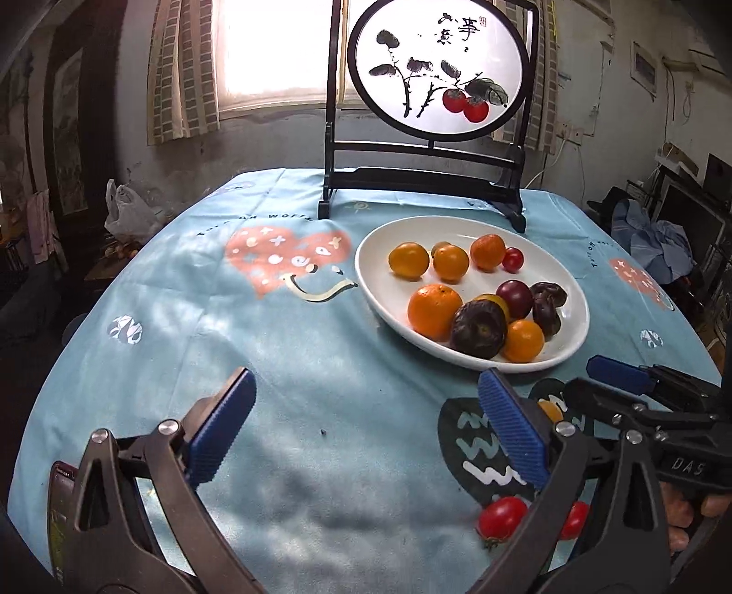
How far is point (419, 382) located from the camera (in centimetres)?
20.0

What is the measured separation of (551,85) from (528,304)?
1020 millimetres

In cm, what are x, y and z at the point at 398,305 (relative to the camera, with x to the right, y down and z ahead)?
(3.1, 1.4, 26.4)

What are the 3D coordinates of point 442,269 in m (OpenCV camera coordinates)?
(0.079, -0.021, 0.286)

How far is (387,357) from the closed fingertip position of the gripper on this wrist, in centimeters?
9.0

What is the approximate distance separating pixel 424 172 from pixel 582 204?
116.6cm

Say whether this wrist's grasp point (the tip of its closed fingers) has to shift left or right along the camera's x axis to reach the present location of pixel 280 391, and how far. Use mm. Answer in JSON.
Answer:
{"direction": "left", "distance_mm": 62}

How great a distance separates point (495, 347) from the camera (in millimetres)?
182

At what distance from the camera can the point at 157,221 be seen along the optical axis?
87.8cm

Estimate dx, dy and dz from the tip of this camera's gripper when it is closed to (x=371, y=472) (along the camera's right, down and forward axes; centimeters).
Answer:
(0.3, 7.8, 1.7)

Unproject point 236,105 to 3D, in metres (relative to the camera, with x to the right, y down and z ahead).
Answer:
(-0.518, -0.739, 0.860)

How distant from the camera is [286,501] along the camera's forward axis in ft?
0.417

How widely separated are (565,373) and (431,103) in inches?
17.00

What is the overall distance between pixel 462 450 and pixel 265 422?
0.135 metres

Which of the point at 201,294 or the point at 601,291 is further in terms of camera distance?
the point at 601,291

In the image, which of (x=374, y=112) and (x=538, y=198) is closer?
(x=374, y=112)

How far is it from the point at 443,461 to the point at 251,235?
325 millimetres

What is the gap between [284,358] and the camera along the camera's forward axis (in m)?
0.210

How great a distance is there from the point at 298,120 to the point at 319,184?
59.2cm

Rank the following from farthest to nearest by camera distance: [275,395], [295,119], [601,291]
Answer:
1. [295,119]
2. [601,291]
3. [275,395]

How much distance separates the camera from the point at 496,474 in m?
0.142

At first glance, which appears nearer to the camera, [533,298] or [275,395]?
[275,395]

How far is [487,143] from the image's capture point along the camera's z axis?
949 mm

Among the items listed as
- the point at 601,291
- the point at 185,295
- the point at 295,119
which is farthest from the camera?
the point at 295,119

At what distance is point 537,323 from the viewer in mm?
217

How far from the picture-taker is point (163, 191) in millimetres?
1018

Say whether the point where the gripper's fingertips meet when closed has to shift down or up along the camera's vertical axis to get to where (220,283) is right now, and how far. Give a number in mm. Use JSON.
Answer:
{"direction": "up", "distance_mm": 42}
